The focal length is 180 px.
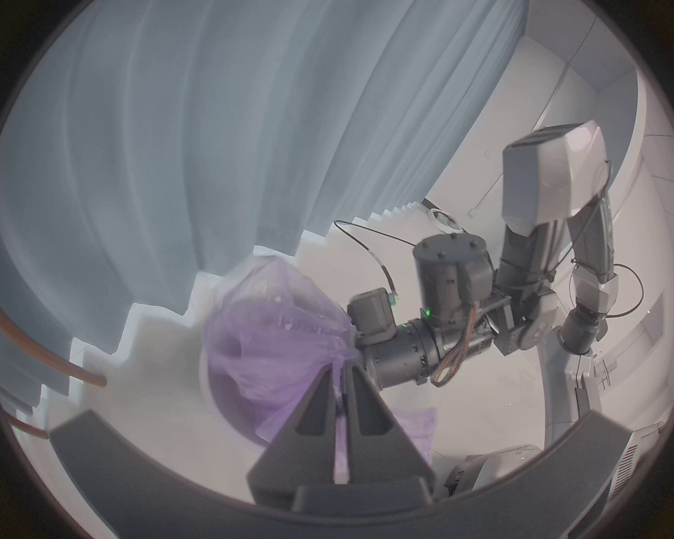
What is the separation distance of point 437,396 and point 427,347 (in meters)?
0.55

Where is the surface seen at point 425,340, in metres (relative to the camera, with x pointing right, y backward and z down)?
(0.082, -0.151, 0.065)

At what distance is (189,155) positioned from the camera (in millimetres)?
211

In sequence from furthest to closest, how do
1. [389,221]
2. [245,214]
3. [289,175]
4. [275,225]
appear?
[389,221]
[275,225]
[289,175]
[245,214]

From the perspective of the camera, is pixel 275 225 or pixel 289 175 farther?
pixel 275 225

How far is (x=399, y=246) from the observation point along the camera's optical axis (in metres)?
1.00

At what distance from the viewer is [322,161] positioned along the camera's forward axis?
1.254ft

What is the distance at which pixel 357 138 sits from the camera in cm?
45.6

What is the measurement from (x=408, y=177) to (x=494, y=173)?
1.31 m

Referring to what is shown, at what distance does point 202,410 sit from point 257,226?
1.580 feet

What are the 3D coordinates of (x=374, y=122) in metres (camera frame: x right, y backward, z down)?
(0.109, -0.436, -0.427)

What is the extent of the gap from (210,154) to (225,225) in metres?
0.14

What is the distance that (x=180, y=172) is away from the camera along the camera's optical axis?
8.81 inches

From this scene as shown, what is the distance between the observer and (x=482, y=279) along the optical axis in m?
0.12

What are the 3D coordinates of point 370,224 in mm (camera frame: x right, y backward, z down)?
(195, -1041, -266)

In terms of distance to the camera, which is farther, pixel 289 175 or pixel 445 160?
pixel 445 160

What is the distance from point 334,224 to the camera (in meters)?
0.86

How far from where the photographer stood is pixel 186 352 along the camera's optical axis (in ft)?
1.06

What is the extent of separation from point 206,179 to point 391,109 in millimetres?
558

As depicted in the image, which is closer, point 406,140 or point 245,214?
point 245,214

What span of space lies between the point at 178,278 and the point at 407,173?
3.691ft

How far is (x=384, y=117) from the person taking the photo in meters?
0.43

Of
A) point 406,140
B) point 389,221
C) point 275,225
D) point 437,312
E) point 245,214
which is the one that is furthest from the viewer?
point 389,221
